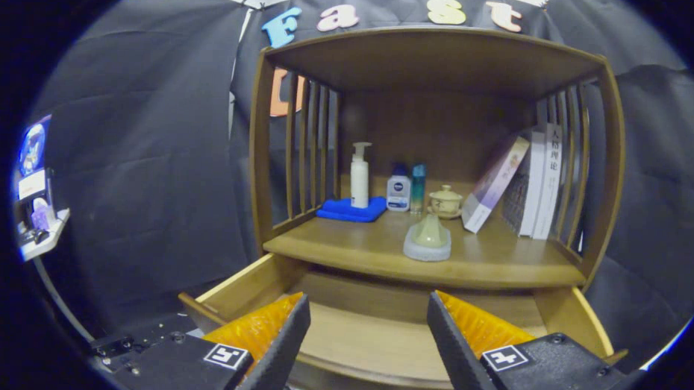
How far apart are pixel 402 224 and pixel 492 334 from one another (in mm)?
440

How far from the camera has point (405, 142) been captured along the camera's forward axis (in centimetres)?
60.4

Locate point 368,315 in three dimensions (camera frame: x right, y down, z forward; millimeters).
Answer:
(30, 232, 355)

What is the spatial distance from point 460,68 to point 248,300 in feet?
1.932

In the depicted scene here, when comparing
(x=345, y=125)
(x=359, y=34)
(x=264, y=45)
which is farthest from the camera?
(x=264, y=45)

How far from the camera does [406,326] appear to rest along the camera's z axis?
31.9cm

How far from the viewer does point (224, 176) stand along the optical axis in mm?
1083

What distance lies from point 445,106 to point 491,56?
275 millimetres

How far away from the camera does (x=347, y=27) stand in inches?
36.40

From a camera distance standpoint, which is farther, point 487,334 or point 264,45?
point 264,45

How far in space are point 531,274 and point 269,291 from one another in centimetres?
42.5

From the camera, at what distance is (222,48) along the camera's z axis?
0.927 m

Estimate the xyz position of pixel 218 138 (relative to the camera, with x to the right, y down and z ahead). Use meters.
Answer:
(-0.646, -0.322, 1.037)

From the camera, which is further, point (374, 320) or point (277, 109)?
point (277, 109)

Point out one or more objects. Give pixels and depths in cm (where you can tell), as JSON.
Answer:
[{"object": "blue cloth", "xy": [351, 210], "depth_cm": 54.0}, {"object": "countertop", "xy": [488, 265], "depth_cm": 29.4}, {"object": "small lidded cup", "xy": [445, 201], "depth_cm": 51.0}, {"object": "slim teal bottle", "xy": [419, 187], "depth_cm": 57.5}, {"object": "small white side shelf", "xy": [39, 249]}, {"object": "white pump bottle", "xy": [360, 176], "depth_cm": 59.2}]

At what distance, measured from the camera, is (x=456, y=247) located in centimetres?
36.9

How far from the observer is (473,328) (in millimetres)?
86

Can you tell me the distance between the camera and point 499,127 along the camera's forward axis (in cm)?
49.1
